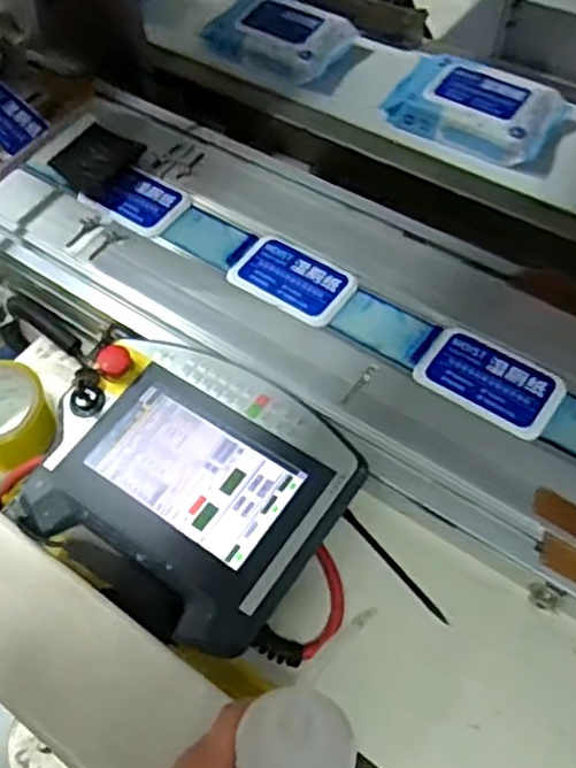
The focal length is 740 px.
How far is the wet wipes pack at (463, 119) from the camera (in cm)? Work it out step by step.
Opposite edges: (397, 83), (557, 141)
True span ~ 19.0 cm
Span in pixels = sqrt((557 - 397)**2 + (141 - 83)**2) = 170 px
Depth = focal length * true span / span in pixels = 740 * 19.0 / 170 = 82.7 cm
